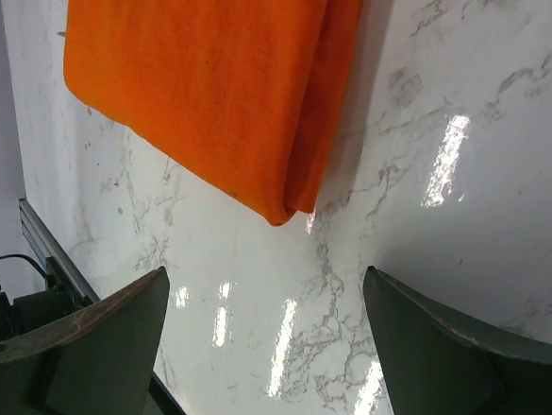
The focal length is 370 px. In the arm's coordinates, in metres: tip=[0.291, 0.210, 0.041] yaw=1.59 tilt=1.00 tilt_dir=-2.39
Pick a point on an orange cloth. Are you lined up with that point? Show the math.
Orange cloth: pixel (231, 85)
Going straight down, the gripper lands at: (319, 262)
Offset right in the image ~ -0.017 m
Offset up in the image ~ 0.076 m
Image right, in the arm's axes = (cos(yaw), sin(yaw)) = (cos(1.59), sin(1.59)) = (-0.019, 1.000)
Image up, in the arm's axes = (-sin(yaw), cos(yaw)) = (-1.000, -0.019)
Move = offset right * image right + offset up * image up = -0.017 * (-0.019, 1.000) + 0.076 * (-1.000, -0.019) = (-0.076, -0.018) m
New position = tip + move = (0.291, 0.210) + (-0.076, -0.018) = (0.215, 0.192) m
Length of the move = sqrt((-0.076)**2 + (-0.018)**2) = 0.078 m
Lined up (within 0.02 m)? 0.078 >= 0.02, so no
